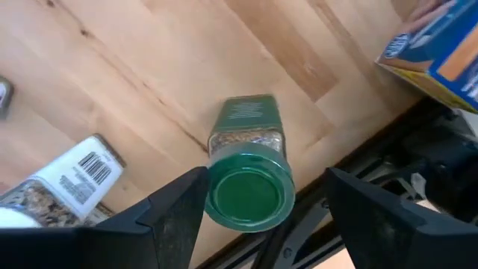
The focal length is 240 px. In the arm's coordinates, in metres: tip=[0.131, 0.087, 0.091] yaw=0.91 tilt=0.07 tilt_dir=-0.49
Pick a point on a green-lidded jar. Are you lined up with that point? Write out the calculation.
Green-lidded jar: pixel (246, 179)
Where the gripper would land: (267, 176)
Offset right in the image ≈ -0.009 m
Offset up in the image ≈ 0.000 m
Image right, in the arm's axes = (cos(yaw), sin(yaw)) = (cos(0.91), sin(0.91)) = (0.614, 0.790)
Image up, in the arm's axes = (-sin(yaw), cos(yaw)) = (-0.790, 0.614)
Move = offset right * image right + offset up * image up = -0.009 * (0.614, 0.790) + 0.000 * (-0.790, 0.614) = (-0.006, -0.007) m
New position = tip + move = (0.131, 0.087) + (-0.006, -0.007) = (0.125, 0.080) m
Length of the move = sqrt((-0.006)^2 + (-0.007)^2) = 0.009 m
Lined up (within 0.02 m)? 0.009 < 0.02, so yes
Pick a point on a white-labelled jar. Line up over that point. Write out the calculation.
White-labelled jar: pixel (67, 175)
Where the gripper would land: (267, 176)
Offset right in the image ≈ -0.131 m
Offset up in the image ≈ -0.031 m
Image right, in the arm's axes = (cos(yaw), sin(yaw)) = (cos(0.91), sin(0.91)) = (0.614, 0.790)
Image up, in the arm's axes = (-sin(yaw), cos(yaw)) = (-0.790, 0.614)
Move = offset right * image right + offset up * image up = -0.131 * (0.614, 0.790) + (-0.031) * (-0.790, 0.614) = (-0.056, -0.123) m
New position = tip + move = (0.131, 0.087) + (-0.056, -0.123) = (0.075, -0.036) m
Length of the move = sqrt((-0.056)^2 + (-0.123)^2) = 0.135 m
Already lined up (within 0.02 m)? 0.135 >= 0.02, so no
